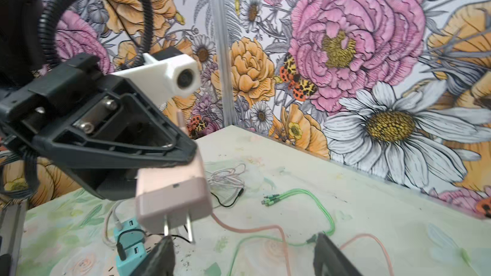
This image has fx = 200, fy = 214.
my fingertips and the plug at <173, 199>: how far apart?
0.046m

